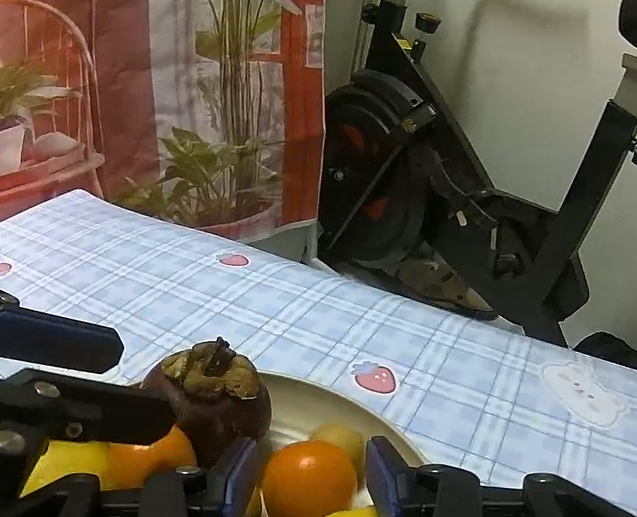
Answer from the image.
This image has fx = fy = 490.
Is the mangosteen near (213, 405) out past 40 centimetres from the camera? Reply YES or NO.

NO.

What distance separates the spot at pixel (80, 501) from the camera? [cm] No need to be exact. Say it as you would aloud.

Seven centimetres.

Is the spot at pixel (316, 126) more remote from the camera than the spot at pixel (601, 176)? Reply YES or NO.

YES.

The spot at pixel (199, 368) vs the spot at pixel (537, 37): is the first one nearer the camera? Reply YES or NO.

YES.

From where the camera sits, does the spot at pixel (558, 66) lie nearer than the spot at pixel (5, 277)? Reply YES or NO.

NO.

